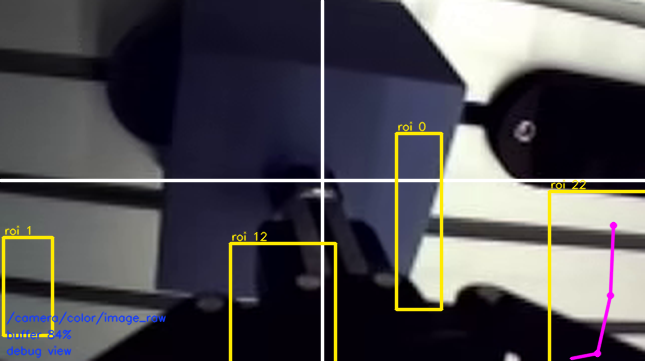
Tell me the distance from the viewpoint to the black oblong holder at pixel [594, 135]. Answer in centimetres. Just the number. 27.3
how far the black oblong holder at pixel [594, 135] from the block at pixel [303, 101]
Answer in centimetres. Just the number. 13.3
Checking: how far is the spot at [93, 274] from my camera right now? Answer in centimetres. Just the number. 29.6
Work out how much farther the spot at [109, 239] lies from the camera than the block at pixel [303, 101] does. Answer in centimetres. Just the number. 9.6
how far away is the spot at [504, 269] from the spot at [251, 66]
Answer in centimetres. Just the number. 18.1
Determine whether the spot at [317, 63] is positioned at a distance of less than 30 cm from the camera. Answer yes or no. Yes.
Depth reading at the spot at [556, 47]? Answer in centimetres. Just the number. 27.4
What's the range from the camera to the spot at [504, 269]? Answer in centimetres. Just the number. 32.5
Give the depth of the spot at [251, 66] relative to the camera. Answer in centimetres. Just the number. 18.7
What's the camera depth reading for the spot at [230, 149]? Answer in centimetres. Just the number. 19.7
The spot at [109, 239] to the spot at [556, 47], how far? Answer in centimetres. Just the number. 18.5
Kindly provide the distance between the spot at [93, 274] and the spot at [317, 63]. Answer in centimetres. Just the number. 15.3
